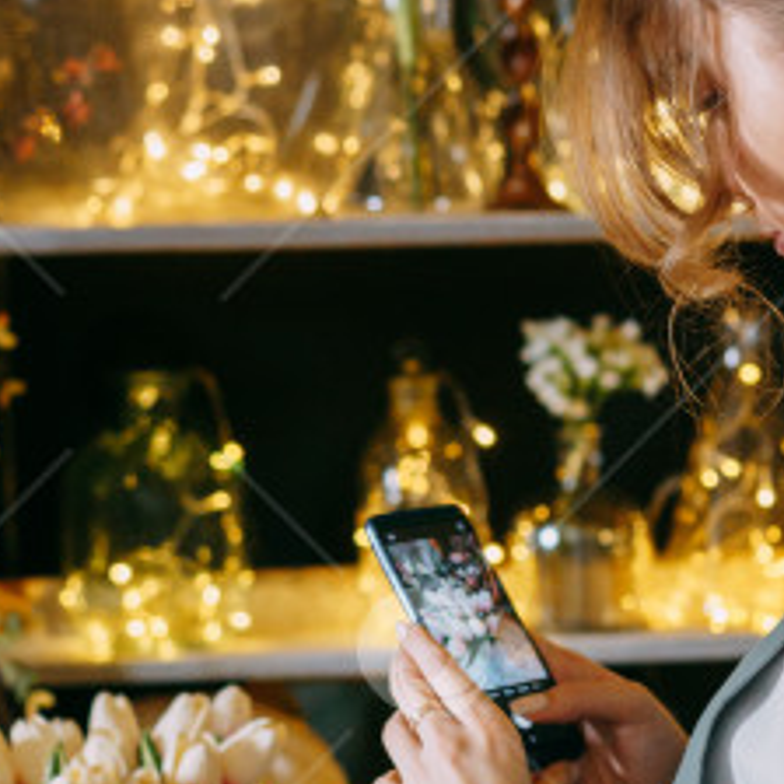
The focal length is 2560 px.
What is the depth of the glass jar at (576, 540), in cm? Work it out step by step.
Endpoints: (575, 419), (574, 635)
True size ≈ 19.1 cm
Apparent size = sqrt((575 - 574)^2 + (635 - 419)^2) = 216 px
Depth = focal length * true size / apparent size = 2560 * 19.1 / 216 = 226.4 cm
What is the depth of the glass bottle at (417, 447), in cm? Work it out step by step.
Endpoints: (403, 356), (487, 540)
True size ≈ 18.5 cm
Apparent size = sqrt((487 - 403)^2 + (540 - 356)^2) = 202 px
Depth = focal length * true size / apparent size = 2560 * 18.5 / 202 = 234.5 cm
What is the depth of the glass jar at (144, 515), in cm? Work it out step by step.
Endpoints: (155, 370), (155, 657)
True size ≈ 25.5 cm
Apparent size = 657 - 370 = 287 px
Depth = focal length * true size / apparent size = 2560 * 25.5 / 287 = 227.5 cm
